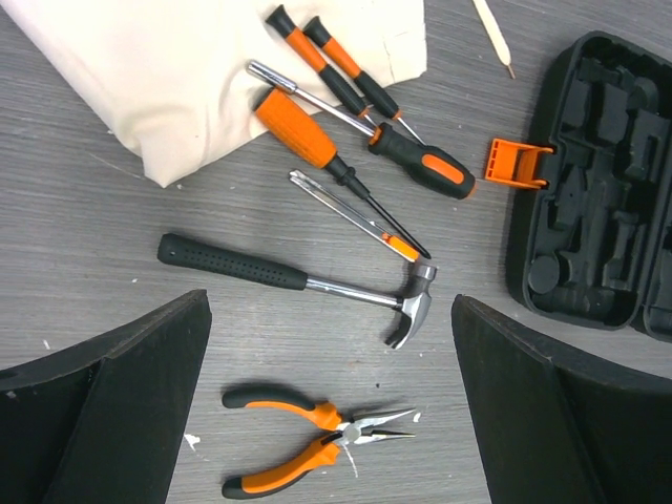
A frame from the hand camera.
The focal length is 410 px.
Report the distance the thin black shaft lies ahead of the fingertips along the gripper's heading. ~156 mm
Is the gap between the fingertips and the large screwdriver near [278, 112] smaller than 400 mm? yep
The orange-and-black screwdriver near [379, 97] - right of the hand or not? yep
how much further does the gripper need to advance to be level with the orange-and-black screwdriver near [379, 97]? ~208 mm
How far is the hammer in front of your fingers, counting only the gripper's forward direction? ~97 mm
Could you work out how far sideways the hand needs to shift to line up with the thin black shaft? right by 30 mm
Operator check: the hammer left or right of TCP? left
